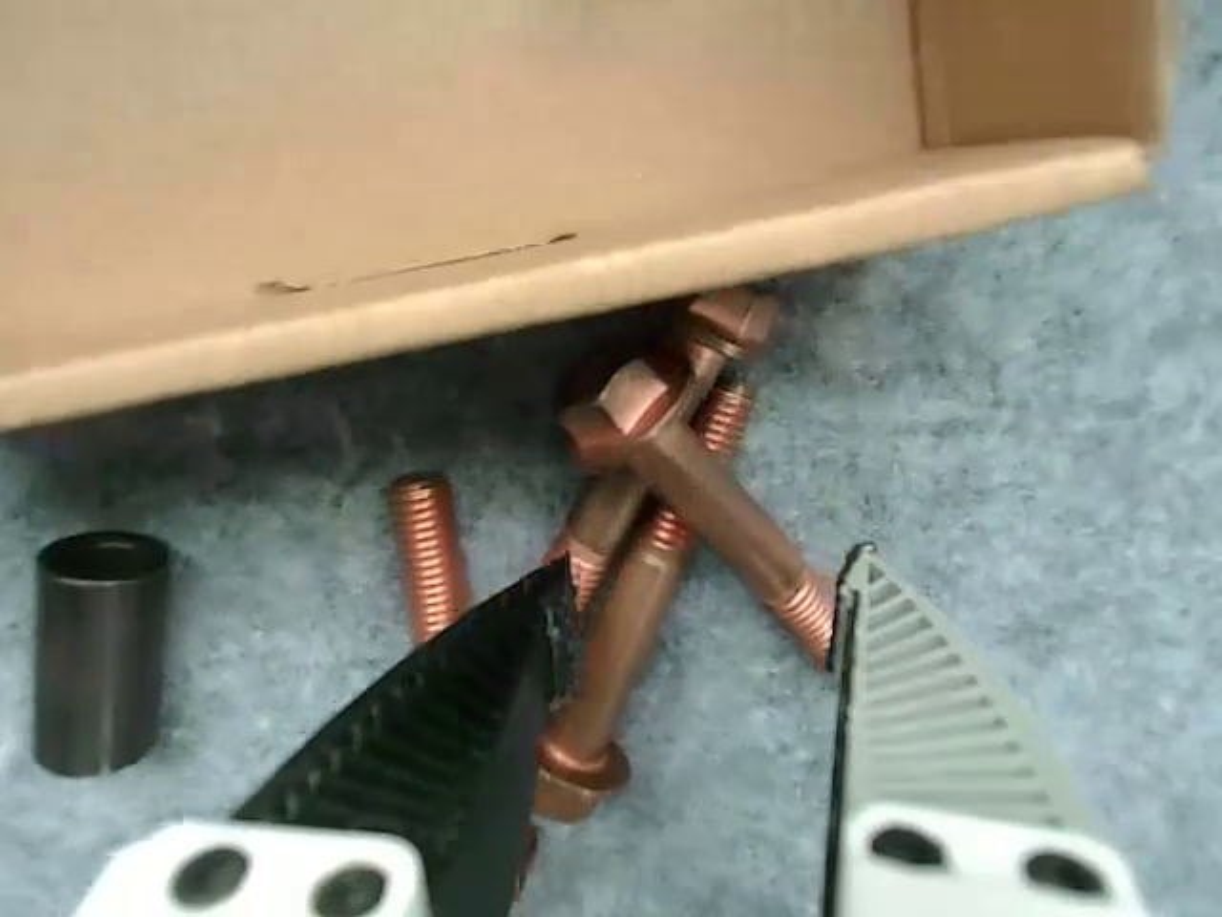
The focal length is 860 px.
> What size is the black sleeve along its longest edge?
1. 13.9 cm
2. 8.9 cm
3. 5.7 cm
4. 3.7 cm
4
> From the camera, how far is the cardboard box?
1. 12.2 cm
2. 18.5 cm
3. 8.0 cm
1
